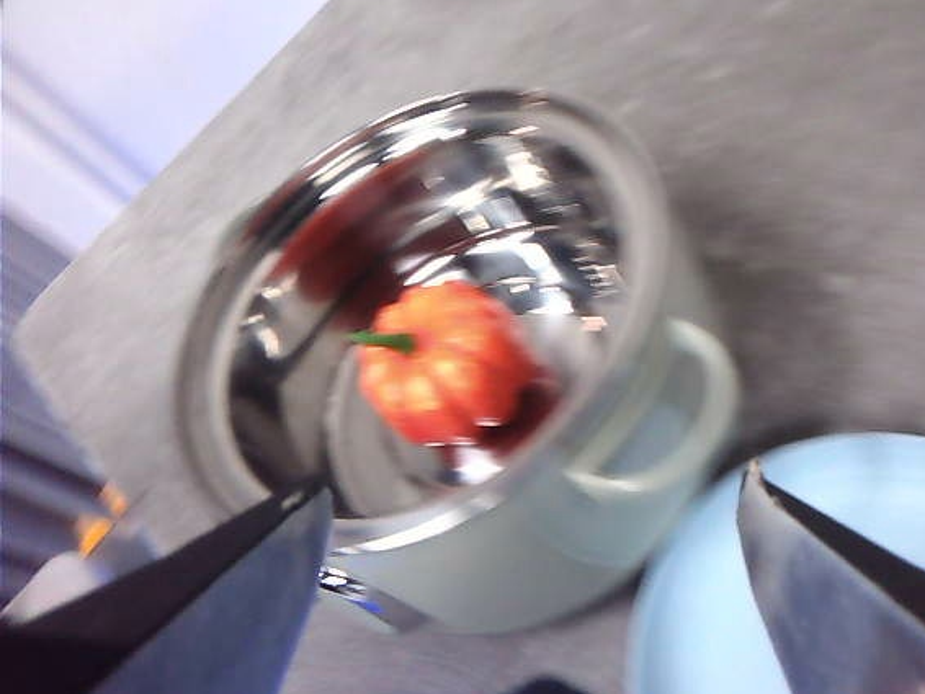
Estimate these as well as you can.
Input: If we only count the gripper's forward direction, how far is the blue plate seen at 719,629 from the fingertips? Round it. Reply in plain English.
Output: The blue plate seen at 719,629: 6 inches.
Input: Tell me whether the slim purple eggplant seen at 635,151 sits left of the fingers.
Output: I can't answer that: there isn't a slim purple eggplant in the photo.
